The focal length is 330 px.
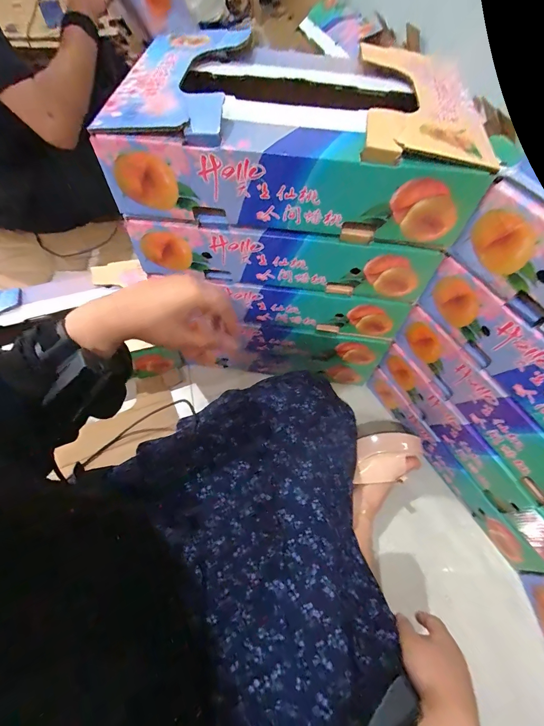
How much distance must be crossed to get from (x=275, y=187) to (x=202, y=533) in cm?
39.7

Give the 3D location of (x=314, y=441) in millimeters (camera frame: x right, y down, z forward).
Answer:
(57, 105, 449)

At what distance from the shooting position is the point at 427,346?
508 millimetres

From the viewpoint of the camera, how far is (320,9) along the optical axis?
133.5 cm

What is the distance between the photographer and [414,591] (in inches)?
20.94

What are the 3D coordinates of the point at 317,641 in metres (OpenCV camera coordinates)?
(0.047, 0.288, 0.345)

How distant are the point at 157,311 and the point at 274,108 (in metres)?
0.25

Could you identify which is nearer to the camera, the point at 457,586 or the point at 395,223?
the point at 395,223

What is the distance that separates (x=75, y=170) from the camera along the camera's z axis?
79.5 cm

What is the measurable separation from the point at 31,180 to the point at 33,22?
2.623 feet

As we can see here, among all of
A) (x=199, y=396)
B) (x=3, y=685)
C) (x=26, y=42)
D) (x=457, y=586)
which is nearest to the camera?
(x=3, y=685)

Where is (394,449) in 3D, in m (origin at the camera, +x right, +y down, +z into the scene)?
(0.209, 0.147, 0.568)

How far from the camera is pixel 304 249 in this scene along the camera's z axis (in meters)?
0.42

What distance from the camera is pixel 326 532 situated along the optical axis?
0.41 metres

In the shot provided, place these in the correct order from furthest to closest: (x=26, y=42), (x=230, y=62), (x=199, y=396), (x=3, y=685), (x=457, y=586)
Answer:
(x=26, y=42), (x=199, y=396), (x=457, y=586), (x=230, y=62), (x=3, y=685)

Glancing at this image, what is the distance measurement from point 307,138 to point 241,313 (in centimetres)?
26.8

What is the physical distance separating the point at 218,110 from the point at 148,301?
0.20 m

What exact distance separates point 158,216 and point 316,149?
7.76 inches

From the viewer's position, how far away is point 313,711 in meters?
0.32

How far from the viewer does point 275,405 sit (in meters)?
0.48

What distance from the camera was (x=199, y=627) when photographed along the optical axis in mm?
342

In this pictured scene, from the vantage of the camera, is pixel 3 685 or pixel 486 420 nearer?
pixel 3 685

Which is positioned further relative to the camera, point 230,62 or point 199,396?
point 199,396
